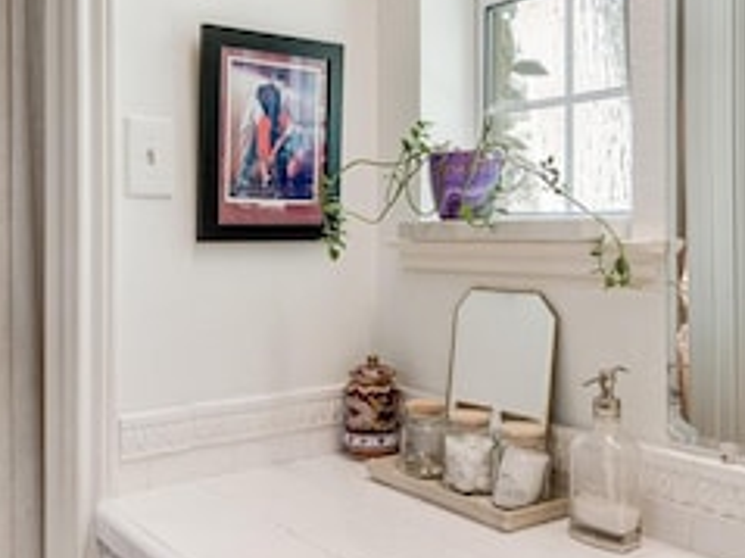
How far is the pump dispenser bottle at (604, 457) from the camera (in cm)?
115.7
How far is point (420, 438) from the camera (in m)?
1.420
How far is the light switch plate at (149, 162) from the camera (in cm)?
140.1
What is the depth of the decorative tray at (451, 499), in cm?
124.9
